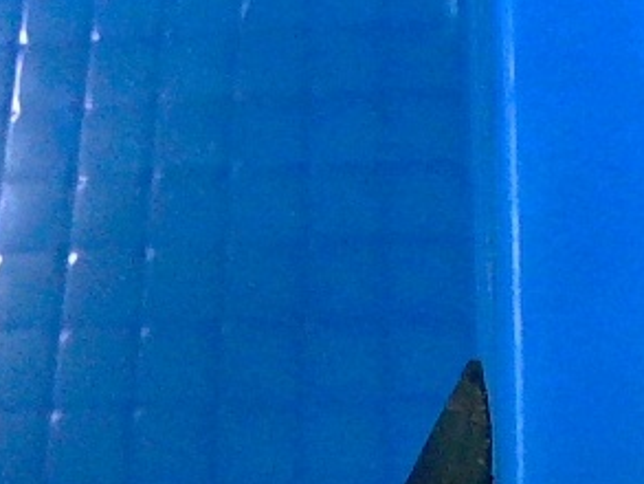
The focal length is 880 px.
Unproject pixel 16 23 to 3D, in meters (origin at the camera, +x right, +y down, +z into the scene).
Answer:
(-0.088, -0.065, 0.269)

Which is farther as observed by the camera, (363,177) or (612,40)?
(363,177)

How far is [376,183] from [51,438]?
105mm

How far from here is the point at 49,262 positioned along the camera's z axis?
25.2cm

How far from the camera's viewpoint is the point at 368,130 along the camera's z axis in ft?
0.800

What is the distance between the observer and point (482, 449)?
73mm

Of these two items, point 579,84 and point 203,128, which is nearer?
point 579,84

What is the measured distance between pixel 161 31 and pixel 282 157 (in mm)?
54

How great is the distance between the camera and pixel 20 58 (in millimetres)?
266

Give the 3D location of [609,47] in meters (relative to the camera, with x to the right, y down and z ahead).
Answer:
(0.025, -0.017, 0.073)

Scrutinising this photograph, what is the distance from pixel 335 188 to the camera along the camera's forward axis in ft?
0.793

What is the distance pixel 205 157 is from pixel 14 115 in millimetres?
57

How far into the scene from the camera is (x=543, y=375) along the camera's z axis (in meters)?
0.070

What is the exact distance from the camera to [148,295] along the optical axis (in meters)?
0.244

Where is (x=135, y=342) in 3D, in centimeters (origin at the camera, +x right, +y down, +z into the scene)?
(-4.8, 2.6, 24.2)

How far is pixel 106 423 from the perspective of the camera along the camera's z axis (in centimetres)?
23.8

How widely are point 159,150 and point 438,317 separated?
9.1 cm

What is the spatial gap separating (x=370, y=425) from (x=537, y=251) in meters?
0.161

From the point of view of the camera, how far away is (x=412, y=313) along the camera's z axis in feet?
0.757

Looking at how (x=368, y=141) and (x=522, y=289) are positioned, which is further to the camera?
(x=368, y=141)

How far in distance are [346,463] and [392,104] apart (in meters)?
0.097
